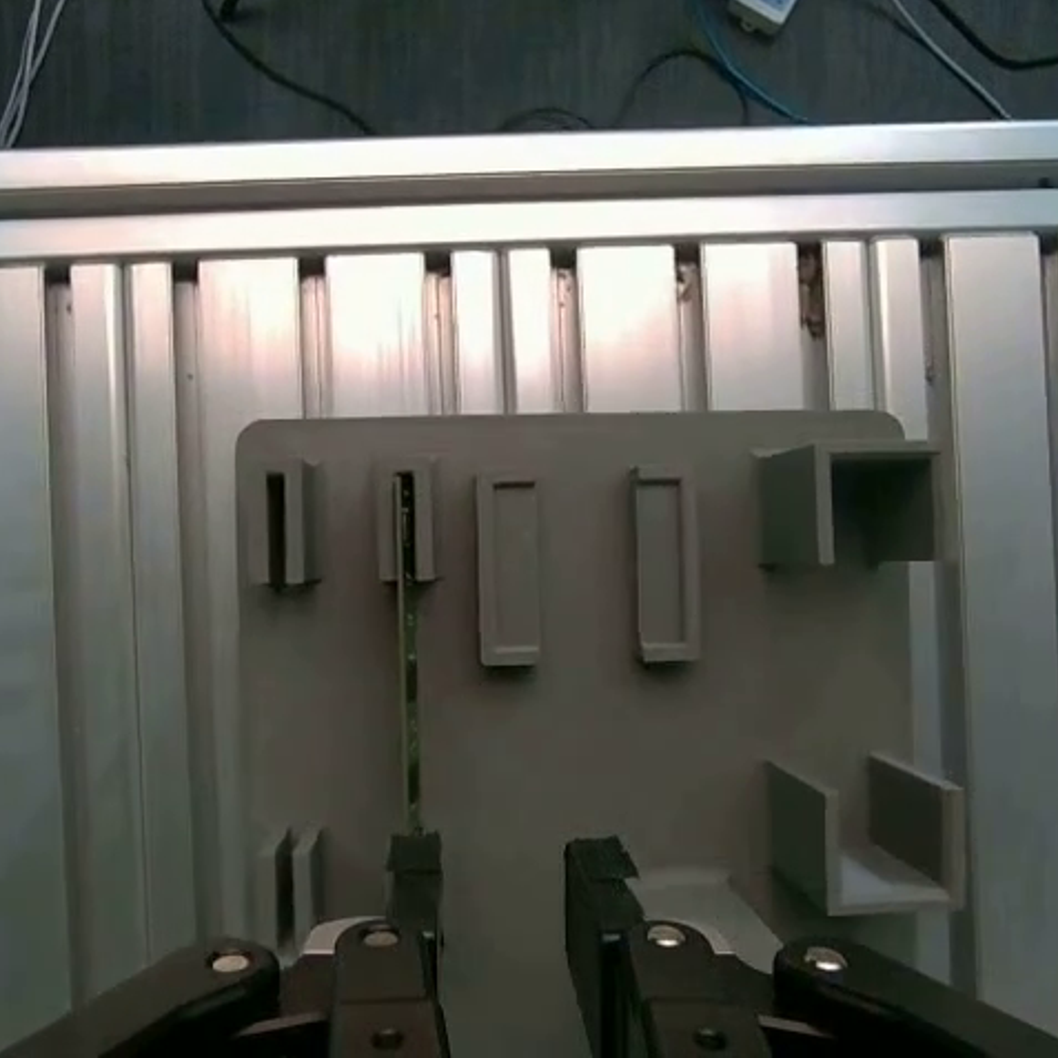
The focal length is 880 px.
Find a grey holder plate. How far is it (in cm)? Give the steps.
Position in the image: (622, 675)
Edges: (247, 742), (910, 725)
Span in pixels = sqrt((910 - 247)^2 + (742 - 725)^2) = 663 px
Real span: about 20.4 cm
Depth = focal length * real span / span in pixels = 880 * 20.4 / 663 = 27.1 cm
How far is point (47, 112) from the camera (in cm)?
109.3
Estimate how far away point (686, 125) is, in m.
1.11
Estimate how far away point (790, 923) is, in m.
0.27
